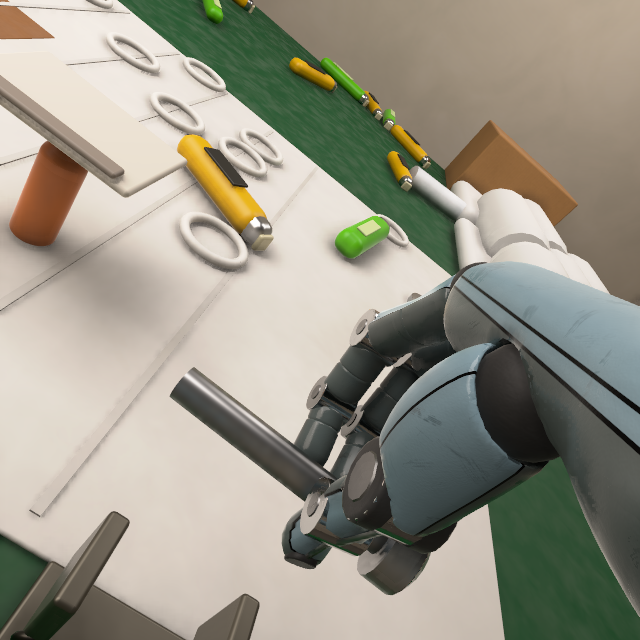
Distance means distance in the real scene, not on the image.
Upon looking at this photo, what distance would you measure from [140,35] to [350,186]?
22.09 inches

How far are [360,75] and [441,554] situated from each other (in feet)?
8.164

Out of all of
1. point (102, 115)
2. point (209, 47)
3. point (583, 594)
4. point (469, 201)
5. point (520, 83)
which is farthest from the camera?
point (520, 83)

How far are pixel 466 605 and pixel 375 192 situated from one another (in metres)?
1.073

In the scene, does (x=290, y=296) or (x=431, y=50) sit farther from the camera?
(x=431, y=50)

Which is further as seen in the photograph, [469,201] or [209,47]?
[469,201]

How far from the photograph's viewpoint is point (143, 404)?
0.456m

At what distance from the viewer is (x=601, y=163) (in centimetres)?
256.8

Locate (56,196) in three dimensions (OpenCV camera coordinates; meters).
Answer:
(-0.238, -0.112, 0.468)

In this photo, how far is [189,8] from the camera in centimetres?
148.5

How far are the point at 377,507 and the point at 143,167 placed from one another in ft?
1.318

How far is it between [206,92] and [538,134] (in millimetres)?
2019

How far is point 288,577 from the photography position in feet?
1.410

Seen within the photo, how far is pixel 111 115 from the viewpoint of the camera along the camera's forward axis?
0.472 m

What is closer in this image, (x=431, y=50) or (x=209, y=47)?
(x=209, y=47)

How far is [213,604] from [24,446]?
0.177 m

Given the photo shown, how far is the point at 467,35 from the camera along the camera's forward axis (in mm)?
2411

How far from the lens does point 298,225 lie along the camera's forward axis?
92.3 centimetres

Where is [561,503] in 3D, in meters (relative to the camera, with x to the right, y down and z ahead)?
(0.392, 0.298, 0.842)

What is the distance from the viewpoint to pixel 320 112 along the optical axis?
5.330 ft

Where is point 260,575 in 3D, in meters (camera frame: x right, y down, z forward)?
(-0.048, 0.205, 0.415)

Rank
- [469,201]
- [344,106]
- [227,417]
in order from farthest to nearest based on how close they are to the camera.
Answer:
[344,106] > [469,201] > [227,417]

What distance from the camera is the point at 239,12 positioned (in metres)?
1.887
